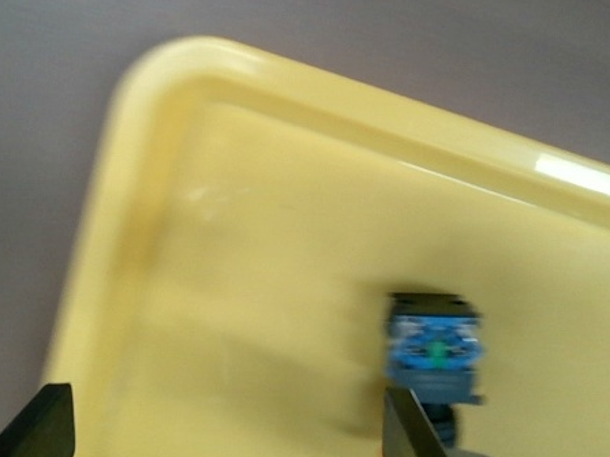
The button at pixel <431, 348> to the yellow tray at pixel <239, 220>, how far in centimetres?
Approx. 9.9 cm.
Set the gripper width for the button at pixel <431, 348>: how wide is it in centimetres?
Approx. 3.8 cm.
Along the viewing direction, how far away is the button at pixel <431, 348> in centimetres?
Approx. 21.9 cm.
